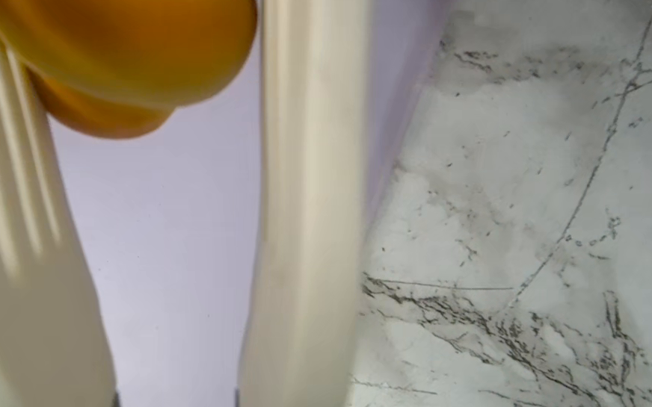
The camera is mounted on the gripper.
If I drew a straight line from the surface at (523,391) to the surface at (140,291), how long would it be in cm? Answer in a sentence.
The real-world distance between the surface at (523,391) and the surface at (140,291) is approximately 17.4 cm.

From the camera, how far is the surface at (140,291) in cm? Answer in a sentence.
The depth of the surface at (140,291) is 20.6 cm.

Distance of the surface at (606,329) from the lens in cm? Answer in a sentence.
The camera is separated from the surface at (606,329) by 25.0 cm.

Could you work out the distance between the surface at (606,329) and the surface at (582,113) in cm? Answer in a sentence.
A string stretched from the surface at (606,329) to the surface at (582,113) would measure 8.7 cm.

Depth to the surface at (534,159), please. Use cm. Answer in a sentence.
Along the camera's viewing axis, the surface at (534,159) is 22.8 cm out.

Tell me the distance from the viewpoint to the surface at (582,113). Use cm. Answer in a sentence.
From the viewpoint of this photo, the surface at (582,113) is 22.7 cm away.

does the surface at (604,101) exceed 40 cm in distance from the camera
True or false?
False.

